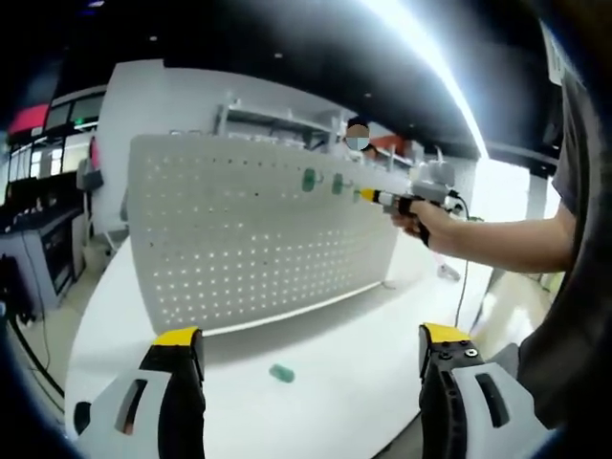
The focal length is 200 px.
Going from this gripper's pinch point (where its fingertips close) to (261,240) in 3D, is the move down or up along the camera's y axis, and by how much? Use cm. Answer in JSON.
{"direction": "up", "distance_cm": 3.9}

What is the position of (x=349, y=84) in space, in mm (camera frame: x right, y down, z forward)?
(627, -2309, 2480)

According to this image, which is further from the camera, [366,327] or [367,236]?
[367,236]

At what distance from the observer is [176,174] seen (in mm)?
245

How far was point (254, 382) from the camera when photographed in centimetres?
26.5

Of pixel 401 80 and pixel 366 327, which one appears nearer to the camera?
pixel 366 327

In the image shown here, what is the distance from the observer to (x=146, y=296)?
10.09 inches

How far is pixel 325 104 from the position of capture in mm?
3045

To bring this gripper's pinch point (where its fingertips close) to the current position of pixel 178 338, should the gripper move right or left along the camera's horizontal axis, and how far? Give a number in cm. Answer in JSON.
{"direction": "left", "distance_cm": 6.8}

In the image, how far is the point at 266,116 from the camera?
2.115 metres

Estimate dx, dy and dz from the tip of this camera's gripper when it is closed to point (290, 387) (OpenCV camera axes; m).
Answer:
(-0.029, 0.205, 0.142)

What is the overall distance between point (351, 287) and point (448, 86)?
2.912 m

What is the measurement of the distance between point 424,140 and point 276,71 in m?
3.856

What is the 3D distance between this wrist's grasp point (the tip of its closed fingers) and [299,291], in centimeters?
34.5

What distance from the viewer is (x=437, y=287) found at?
0.673 metres

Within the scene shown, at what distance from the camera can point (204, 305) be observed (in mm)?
328

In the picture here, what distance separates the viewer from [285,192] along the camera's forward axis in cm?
36.4

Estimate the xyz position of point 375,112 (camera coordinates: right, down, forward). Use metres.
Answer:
(1.289, -2.361, 3.289)

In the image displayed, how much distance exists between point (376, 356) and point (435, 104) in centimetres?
379.6

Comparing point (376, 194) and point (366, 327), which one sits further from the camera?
point (366, 327)

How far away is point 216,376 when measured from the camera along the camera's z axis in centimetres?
25.6

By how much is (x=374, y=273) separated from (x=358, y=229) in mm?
203

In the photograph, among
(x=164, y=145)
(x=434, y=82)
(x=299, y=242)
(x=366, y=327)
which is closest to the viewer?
(x=164, y=145)

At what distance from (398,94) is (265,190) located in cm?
340.2

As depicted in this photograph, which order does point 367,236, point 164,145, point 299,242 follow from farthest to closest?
point 367,236 > point 299,242 > point 164,145

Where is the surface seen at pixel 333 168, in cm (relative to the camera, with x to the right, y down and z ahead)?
(5.1, -13.7, 41.1)

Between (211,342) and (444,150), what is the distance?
5975 mm
